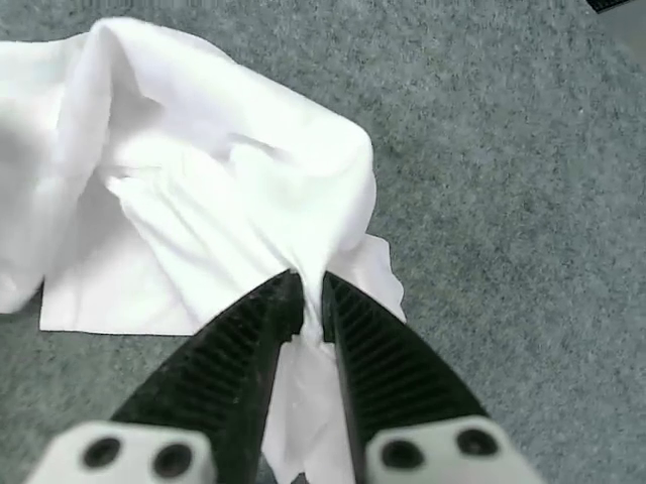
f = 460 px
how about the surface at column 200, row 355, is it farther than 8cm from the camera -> yes
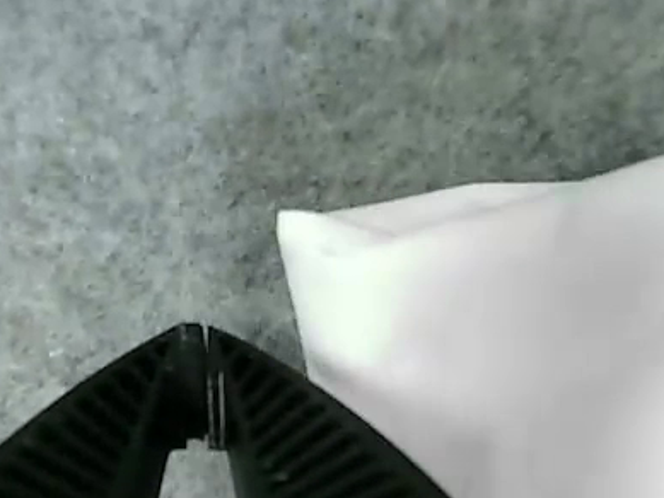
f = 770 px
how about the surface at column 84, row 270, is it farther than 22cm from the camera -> no
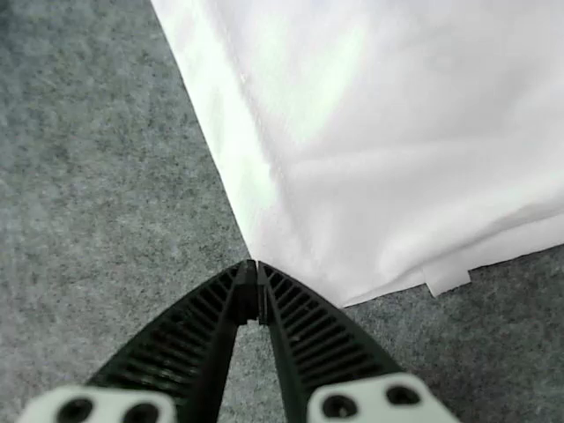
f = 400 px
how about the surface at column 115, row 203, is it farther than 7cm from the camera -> yes
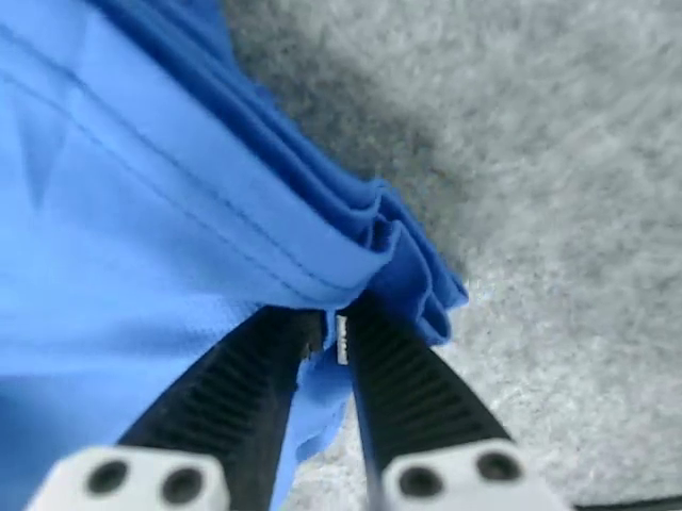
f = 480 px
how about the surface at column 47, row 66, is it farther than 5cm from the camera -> yes
